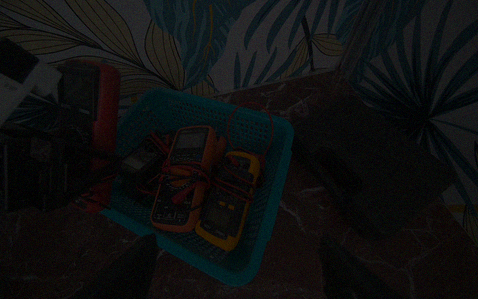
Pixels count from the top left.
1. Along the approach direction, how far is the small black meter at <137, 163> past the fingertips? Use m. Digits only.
0.218
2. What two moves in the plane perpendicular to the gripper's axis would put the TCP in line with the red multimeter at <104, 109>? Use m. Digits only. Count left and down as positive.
(0.168, -0.033)
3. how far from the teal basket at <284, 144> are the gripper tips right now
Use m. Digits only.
0.228
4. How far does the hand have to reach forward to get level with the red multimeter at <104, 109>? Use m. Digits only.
0.147
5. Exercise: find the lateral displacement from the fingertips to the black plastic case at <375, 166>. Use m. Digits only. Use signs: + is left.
-0.254
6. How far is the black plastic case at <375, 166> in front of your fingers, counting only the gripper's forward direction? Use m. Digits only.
0.199
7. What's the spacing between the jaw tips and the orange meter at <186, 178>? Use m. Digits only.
0.191
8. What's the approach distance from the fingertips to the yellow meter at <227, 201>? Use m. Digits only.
0.139
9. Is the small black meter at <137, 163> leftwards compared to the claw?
yep
